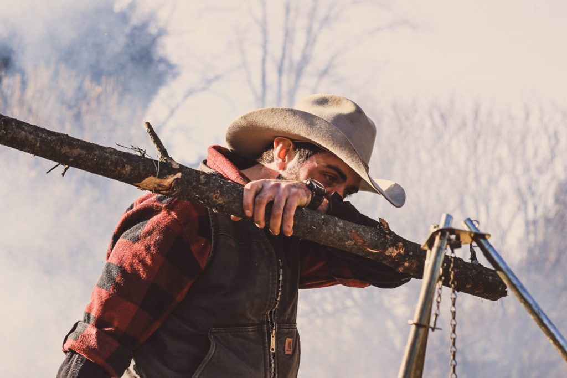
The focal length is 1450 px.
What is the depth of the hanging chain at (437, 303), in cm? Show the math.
Edge pixels: (441, 267), (439, 330)
Actual span ≈ 8.7 cm
Apparent span = √((441 - 439)² + (330 - 267)²) = 63 px
Distance = focal length × actual span / apparent span = 1450 × 8.7 / 63 = 200.2 cm
